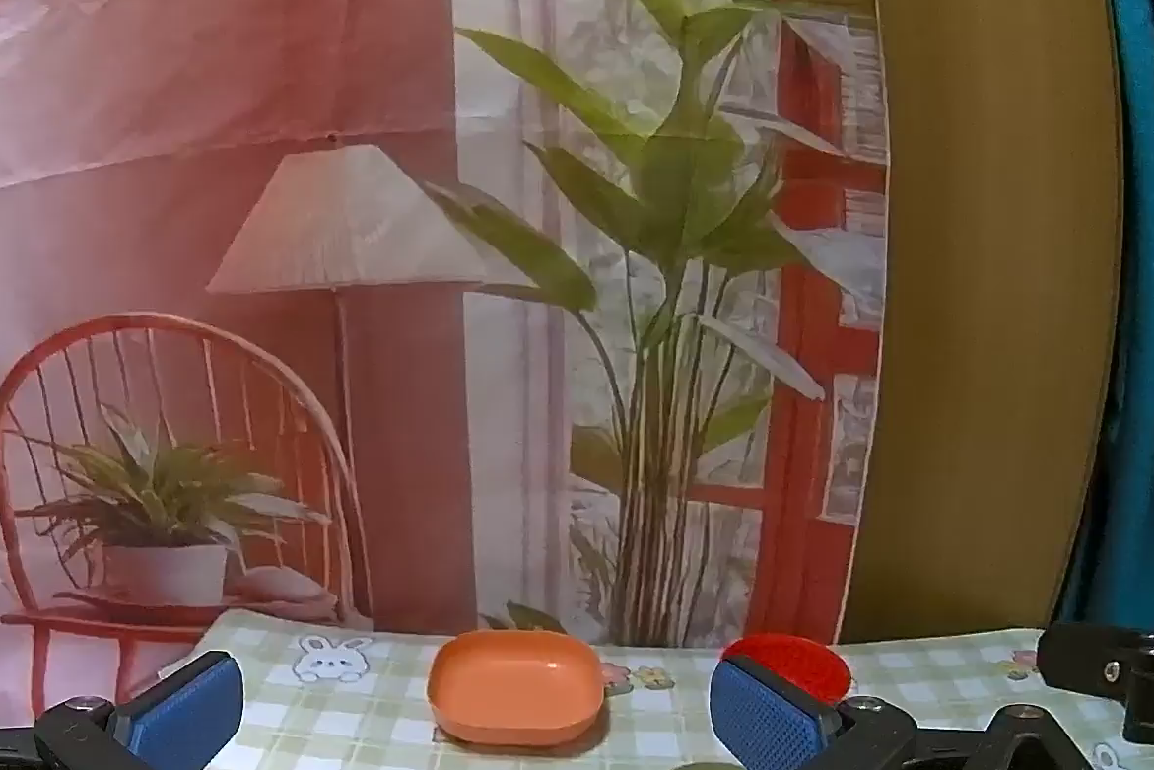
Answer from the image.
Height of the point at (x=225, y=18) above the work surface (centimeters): 60.1
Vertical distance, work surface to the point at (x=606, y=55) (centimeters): 55.2
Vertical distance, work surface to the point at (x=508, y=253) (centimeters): 37.5
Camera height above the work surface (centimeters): 39.6
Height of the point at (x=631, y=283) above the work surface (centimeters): 35.0
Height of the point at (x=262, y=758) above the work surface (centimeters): 0.0
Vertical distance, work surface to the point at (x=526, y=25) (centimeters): 57.7
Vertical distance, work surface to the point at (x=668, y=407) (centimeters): 23.7
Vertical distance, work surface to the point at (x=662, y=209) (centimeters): 41.6
